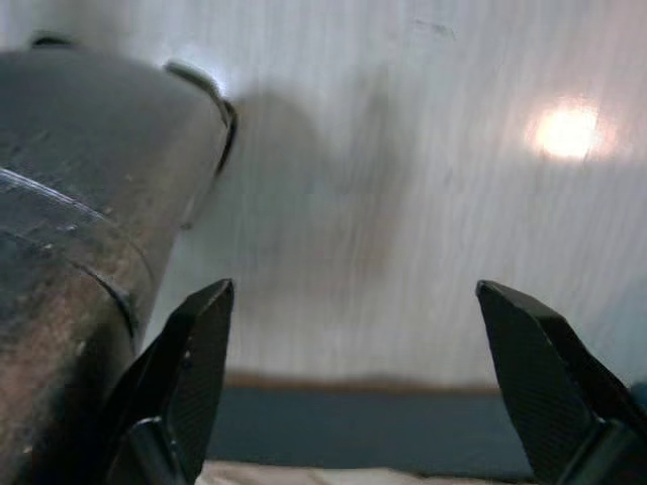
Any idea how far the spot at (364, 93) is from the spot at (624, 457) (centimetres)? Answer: 52.3
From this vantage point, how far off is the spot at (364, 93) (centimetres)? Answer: 54.1
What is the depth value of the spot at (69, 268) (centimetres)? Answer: 7.9
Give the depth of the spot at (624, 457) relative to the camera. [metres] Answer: 0.069
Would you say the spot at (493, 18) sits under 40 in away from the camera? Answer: yep
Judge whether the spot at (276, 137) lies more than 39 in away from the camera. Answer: nope
